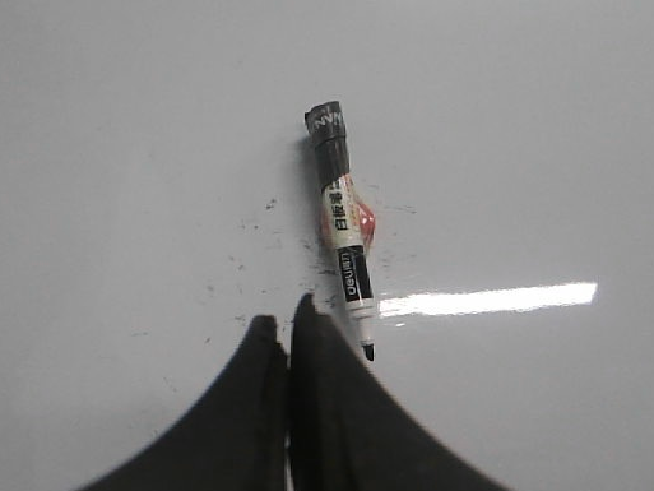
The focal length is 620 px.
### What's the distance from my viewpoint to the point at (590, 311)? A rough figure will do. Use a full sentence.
Measured from the camera, the point at (590, 311) is 34 centimeters away.

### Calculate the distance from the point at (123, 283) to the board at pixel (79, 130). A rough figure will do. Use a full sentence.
Taking depth into account, the point at (123, 283) and the board at pixel (79, 130) are 10 centimeters apart.

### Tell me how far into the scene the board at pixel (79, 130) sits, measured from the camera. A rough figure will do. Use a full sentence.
The board at pixel (79, 130) sits 36 centimeters from the camera.

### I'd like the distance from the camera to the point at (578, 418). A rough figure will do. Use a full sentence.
The z-distance from the camera to the point at (578, 418) is 33 centimeters.

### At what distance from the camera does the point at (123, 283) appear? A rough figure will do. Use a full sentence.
The point at (123, 283) appears at a camera distance of 35 centimeters.

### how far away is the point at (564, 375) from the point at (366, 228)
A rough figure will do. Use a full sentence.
The point at (366, 228) and the point at (564, 375) are 13 centimeters apart.

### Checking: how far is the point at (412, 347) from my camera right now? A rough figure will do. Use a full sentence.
Measured from the camera, the point at (412, 347) is 34 centimeters away.

